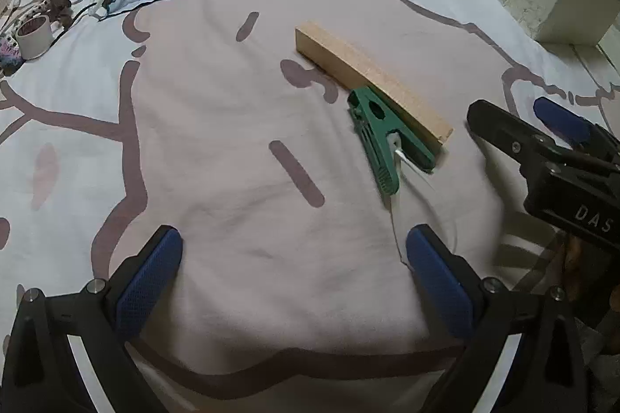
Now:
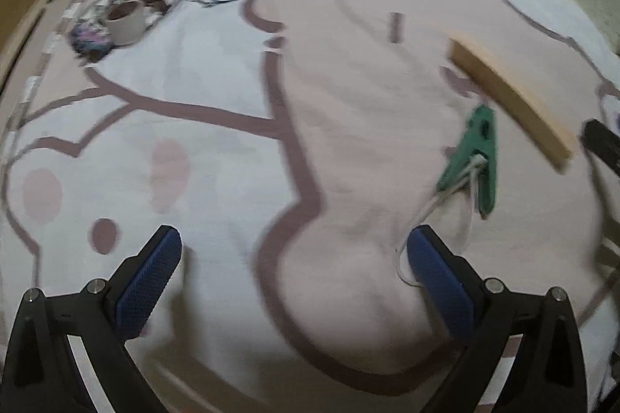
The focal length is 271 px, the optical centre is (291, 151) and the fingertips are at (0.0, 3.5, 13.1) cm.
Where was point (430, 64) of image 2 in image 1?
[272, 59]
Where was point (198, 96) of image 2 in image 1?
[73, 105]
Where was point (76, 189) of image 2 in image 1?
out of view
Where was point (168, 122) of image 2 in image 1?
[50, 130]
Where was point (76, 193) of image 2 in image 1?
out of view
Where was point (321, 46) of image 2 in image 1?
[174, 52]
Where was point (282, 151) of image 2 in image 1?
[123, 152]
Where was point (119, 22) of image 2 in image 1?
[28, 37]
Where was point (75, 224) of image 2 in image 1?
out of view
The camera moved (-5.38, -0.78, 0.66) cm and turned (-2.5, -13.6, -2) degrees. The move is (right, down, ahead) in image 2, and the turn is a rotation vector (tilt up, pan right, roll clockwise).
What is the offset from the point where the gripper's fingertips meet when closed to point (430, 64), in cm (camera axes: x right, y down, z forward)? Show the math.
Match in image 1: (272, 59)
Lens distortion: too large to triangulate
Depth ≈ 13.8 cm
Right of the camera ≈ 8.2 cm
Down from the camera ≈ -5.1 cm
Offset = (right, down, depth) - fingertips = (8.2, -5.1, 13.8) - (0.0, 3.5, 13.1) = (8.2, -8.6, 0.7) cm
Between the fingers? no
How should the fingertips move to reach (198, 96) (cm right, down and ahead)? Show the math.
Match in image 1: (73, 105)
Lens distortion: too large to triangulate
Depth ≈ 16.5 cm
Right of the camera ≈ -5.9 cm
Down from the camera ≈ -3.5 cm
Offset = (right, down, depth) - fingertips = (-5.9, -3.5, 16.5) - (0.0, 3.5, 13.1) = (-5.9, -7.0, 3.4) cm
Between the fingers? no
